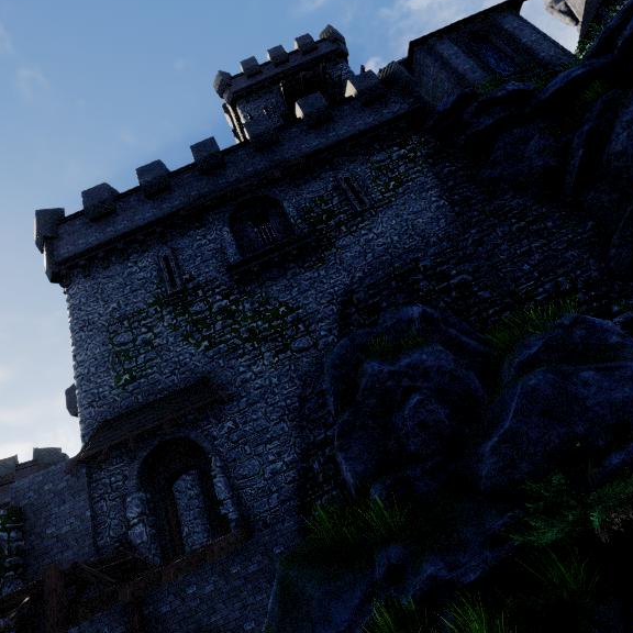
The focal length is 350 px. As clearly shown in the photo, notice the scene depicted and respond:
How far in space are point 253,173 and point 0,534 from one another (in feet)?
56.6

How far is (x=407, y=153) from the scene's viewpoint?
1708cm

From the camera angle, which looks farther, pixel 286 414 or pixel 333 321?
pixel 333 321

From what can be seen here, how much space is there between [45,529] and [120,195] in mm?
15062

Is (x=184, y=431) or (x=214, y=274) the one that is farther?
(x=214, y=274)

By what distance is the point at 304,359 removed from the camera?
13657 mm

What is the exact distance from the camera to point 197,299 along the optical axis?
15.5m

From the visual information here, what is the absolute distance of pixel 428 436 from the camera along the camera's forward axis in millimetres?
8208

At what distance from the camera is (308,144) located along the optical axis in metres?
17.7

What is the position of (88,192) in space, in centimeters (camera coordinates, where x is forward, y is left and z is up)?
(1782, 1162, 630)

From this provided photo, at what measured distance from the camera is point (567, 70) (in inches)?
576

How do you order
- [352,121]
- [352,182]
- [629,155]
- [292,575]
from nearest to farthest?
[292,575], [629,155], [352,182], [352,121]

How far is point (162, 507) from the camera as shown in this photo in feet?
42.3

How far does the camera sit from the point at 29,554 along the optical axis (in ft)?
39.8

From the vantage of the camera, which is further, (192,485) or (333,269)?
(192,485)

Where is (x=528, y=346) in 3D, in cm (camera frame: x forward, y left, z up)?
(870, -520, -74)

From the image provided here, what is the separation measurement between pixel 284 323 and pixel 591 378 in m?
10.1

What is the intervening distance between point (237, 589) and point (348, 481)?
540 cm

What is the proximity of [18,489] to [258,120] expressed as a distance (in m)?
19.2

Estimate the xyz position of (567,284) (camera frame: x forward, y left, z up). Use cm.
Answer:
(1236, -877, 114)

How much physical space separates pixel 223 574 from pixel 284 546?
6.84 ft

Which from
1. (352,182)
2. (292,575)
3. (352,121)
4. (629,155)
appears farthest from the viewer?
(352,121)

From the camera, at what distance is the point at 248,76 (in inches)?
1154
